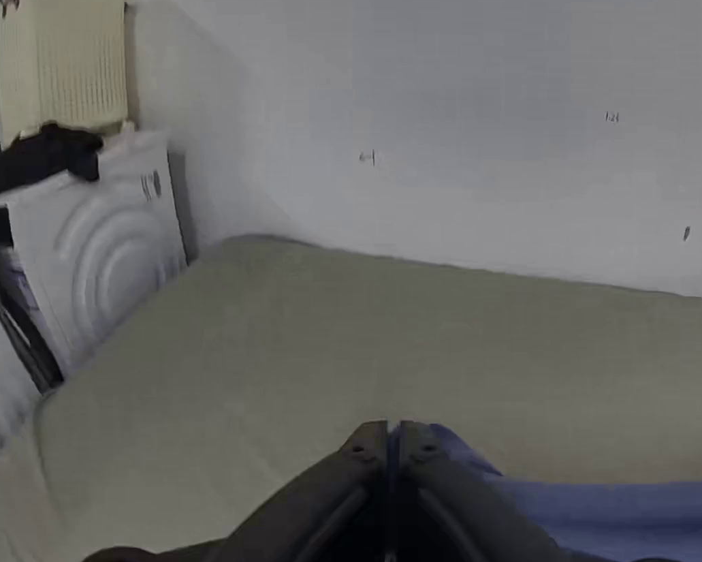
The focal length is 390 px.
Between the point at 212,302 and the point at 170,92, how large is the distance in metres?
0.726

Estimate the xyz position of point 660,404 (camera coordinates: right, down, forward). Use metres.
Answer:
(0.581, 0.248, 0.551)

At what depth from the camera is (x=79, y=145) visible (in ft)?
2.425

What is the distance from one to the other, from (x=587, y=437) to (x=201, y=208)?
4.137 ft

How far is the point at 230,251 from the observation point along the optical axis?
3.521ft

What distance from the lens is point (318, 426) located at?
1.910 ft

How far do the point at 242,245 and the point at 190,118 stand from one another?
0.450 metres

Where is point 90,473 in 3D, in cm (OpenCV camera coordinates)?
(-42.1, 30.4, 48.3)

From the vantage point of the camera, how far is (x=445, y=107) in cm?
88.8

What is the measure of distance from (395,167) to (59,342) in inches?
37.56

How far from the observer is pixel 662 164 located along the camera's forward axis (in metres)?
0.771

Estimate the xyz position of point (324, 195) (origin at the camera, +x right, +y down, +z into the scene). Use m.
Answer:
(-0.080, -0.246, 1.105)

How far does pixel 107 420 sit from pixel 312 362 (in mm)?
395

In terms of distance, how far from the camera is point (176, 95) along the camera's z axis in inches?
42.19

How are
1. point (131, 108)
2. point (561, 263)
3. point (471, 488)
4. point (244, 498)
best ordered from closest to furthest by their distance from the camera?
point (471, 488) → point (244, 498) → point (561, 263) → point (131, 108)

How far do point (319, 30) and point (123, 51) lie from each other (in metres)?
0.642

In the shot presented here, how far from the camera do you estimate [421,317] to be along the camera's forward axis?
827mm

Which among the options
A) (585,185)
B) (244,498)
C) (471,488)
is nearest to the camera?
(471,488)

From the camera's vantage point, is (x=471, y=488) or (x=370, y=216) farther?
(x=370, y=216)

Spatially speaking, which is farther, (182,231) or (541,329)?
(182,231)

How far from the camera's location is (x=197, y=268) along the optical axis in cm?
99.4

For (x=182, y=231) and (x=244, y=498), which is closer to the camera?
(x=244, y=498)

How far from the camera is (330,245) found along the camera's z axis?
1180 millimetres
